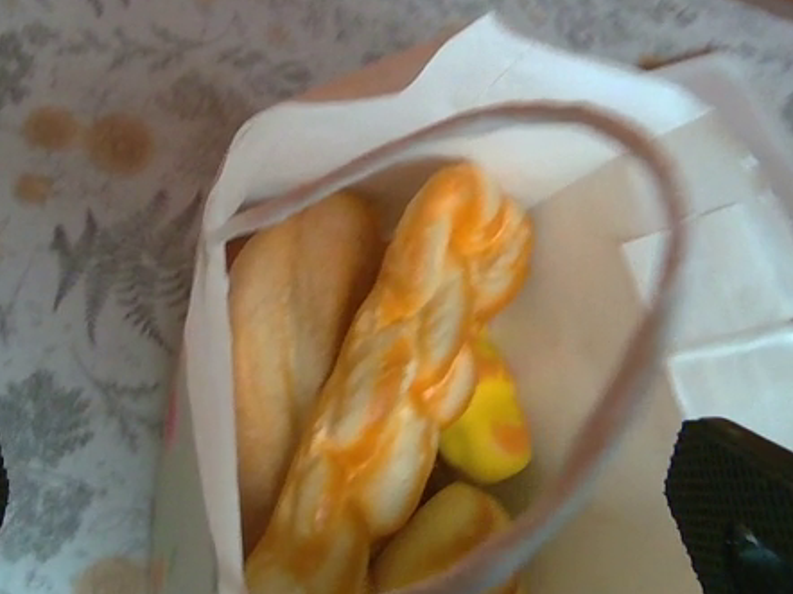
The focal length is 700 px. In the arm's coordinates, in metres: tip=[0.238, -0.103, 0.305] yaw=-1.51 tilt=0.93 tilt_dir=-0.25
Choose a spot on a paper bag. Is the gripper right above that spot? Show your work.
Paper bag: at (592, 304)
Going straight down, the gripper lands at: (116, 498)
Error right in the image: about 0.150 m
Error up in the image: about 0.065 m
Image right, in the arm's axes = (cos(yaw), sin(yaw)) = (cos(-1.51), sin(-1.51)) = (0.061, -0.998)
Image up, in the arm's axes = (-sin(yaw), cos(yaw)) = (0.998, 0.061)
Move = error right * image right + error up * image up = 0.150 * (0.061, -0.998) + 0.065 * (0.998, 0.061) = (0.074, -0.146) m
Goal = tip + move = (0.238, -0.103) + (0.074, -0.146) = (0.312, -0.249) m
Distance to move = sqrt(0.074^2 + (-0.146)^2) = 0.164 m
Lined up (within 0.02 m)? 0.164 >= 0.02, so no
